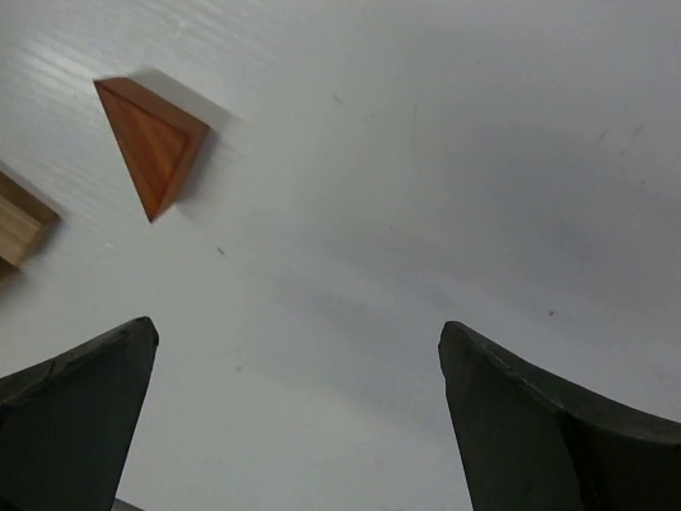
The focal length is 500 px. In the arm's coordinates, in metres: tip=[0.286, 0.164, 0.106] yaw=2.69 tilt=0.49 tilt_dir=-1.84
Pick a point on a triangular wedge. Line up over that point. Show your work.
Triangular wedge: pixel (154, 138)
Where the gripper would land: (323, 230)
Offset right in the picture ≈ -0.063 m
Offset up in the picture ≈ 0.046 m
Picture right, in the arm's axes = (cos(yaw), sin(yaw)) = (cos(2.69), sin(2.69)) = (-0.900, 0.436)
Picture up, in the arm's axes = (-sin(yaw), cos(yaw)) = (-0.436, -0.900)
Move = offset right · picture right + offset up · picture up = -0.063 · (-0.900, 0.436) + 0.046 · (-0.436, -0.900) = (0.037, -0.069) m
Target = tip + move = (0.286, 0.164) + (0.037, -0.069) = (0.323, 0.095) m
Distance to move = √(0.037² + (-0.069)²) = 0.078 m
Lined up to begin with (within 0.02 m)? 0.078 ≥ 0.02, so no
